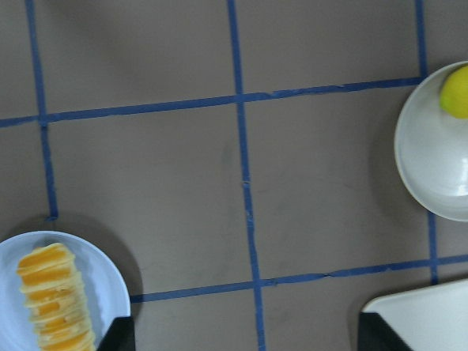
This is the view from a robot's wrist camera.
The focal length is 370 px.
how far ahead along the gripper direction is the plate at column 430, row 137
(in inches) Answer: 12.5 in
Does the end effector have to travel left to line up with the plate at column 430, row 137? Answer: No
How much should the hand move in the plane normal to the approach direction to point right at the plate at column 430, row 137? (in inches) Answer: Right by 10.2 in; up by 3.5 in
